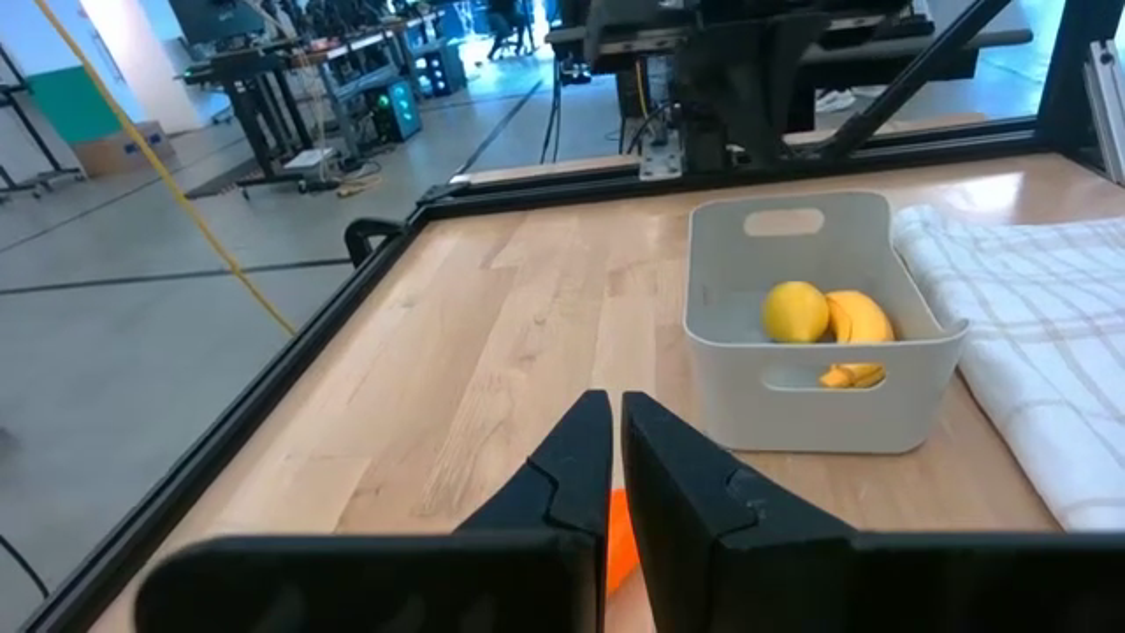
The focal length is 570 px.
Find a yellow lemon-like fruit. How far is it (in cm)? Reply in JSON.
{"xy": [795, 306], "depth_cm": 37.8}
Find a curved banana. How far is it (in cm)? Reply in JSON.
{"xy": [856, 317], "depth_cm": 36.4}
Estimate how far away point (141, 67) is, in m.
4.85
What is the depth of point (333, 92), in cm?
399.3
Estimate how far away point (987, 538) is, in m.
0.04
